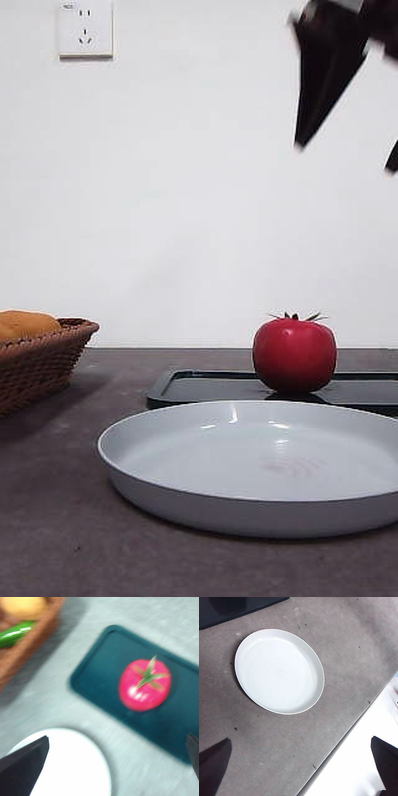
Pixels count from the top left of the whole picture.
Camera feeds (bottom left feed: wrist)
end effector line-up move for the green vegetable at (6, 635): left: 202mm and up: 52mm
TCP to the green vegetable at (6, 635) along tool axis: 255mm
fingertip plane to the tray at (106, 667): 242mm
